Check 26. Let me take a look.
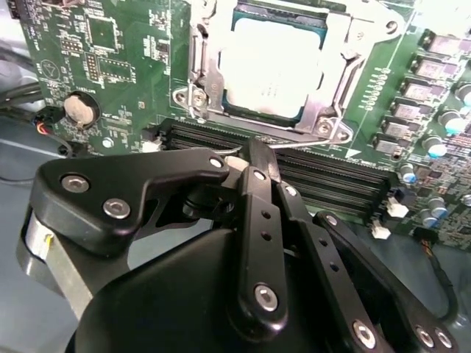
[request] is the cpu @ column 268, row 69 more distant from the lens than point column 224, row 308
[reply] Yes
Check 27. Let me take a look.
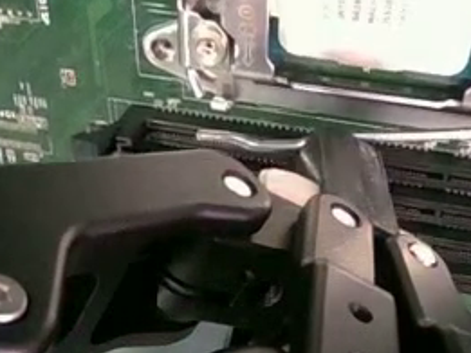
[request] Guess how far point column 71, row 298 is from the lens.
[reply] ~0.098 metres
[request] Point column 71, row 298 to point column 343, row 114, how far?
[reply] ~0.084 metres
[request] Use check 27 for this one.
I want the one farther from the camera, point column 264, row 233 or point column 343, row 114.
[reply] Point column 343, row 114
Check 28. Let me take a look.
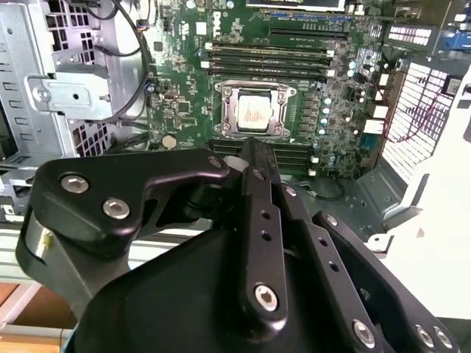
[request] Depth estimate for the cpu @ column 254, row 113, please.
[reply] ~0.380 metres
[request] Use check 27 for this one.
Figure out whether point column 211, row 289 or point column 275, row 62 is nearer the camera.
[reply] Point column 211, row 289
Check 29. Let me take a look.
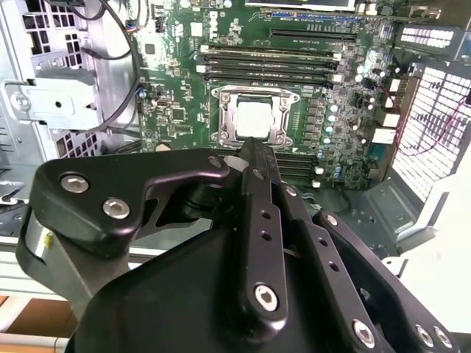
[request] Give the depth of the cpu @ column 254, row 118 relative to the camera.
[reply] ~0.350 metres
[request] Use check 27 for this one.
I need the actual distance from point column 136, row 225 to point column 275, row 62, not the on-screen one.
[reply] ~0.067 metres
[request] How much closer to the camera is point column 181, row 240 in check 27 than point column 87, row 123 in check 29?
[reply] 0.177 metres
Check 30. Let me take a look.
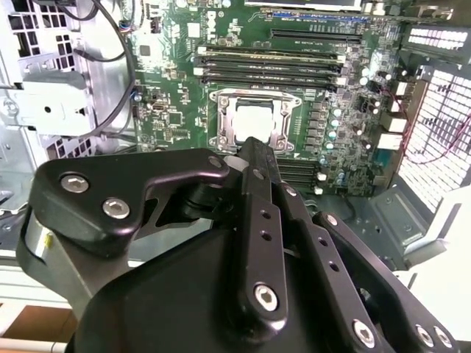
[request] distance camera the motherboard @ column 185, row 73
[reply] ~0.322 metres
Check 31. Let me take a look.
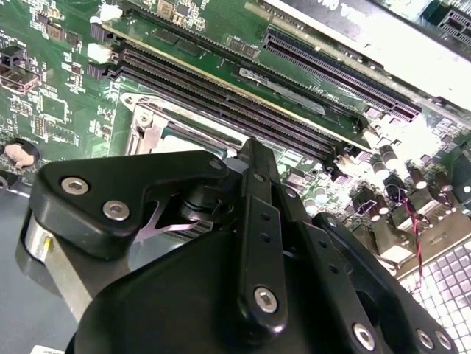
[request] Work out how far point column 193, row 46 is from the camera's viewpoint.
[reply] ~0.138 metres
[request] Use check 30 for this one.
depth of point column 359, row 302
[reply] ~0.075 metres
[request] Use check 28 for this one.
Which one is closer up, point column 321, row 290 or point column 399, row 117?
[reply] Point column 321, row 290
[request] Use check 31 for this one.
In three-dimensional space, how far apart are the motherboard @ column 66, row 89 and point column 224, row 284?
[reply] ~0.165 metres
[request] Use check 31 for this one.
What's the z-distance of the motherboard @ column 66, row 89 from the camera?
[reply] ~0.177 metres
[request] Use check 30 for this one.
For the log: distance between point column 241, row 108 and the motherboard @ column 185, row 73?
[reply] ~0.073 metres
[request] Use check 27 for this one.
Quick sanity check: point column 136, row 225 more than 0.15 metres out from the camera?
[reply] No
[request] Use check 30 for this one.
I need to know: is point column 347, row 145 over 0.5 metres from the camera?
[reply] No
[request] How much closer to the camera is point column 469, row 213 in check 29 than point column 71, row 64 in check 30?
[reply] 0.075 metres
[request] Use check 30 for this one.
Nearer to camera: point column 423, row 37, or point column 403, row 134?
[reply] Point column 423, row 37
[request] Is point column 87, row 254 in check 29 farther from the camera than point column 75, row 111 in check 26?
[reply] No
